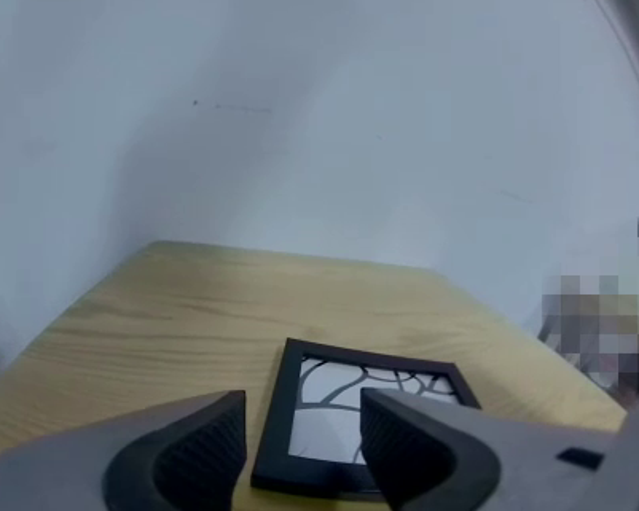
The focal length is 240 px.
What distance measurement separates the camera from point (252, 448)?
0.104 meters

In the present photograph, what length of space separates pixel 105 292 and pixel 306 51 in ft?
1.519

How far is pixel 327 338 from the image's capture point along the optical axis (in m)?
0.218

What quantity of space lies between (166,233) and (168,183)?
8.8 centimetres

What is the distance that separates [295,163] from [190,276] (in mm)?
255

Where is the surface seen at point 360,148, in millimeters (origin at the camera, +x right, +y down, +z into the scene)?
(77, -195, 420)

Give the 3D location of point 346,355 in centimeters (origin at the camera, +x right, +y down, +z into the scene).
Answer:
(2.3, 8.2, 18.7)

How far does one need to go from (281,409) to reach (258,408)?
17mm

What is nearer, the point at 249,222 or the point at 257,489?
the point at 257,489

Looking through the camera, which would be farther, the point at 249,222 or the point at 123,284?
the point at 249,222

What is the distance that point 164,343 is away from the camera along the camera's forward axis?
0.160m

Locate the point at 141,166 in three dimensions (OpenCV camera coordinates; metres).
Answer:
(-0.300, -0.157, 0.336)

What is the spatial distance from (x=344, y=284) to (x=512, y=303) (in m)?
0.691

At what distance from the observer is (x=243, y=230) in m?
0.414

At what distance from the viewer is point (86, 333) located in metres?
0.138

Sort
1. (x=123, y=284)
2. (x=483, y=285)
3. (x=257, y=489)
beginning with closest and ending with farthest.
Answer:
(x=257, y=489) < (x=123, y=284) < (x=483, y=285)

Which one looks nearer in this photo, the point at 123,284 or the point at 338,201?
the point at 123,284

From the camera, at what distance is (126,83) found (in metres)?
0.284

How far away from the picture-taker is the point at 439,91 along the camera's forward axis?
1.362ft

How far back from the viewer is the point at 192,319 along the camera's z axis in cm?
19.8

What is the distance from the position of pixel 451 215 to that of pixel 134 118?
0.651 metres

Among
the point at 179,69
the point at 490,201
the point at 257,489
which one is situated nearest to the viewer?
the point at 257,489

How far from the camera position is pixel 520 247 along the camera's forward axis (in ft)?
1.986
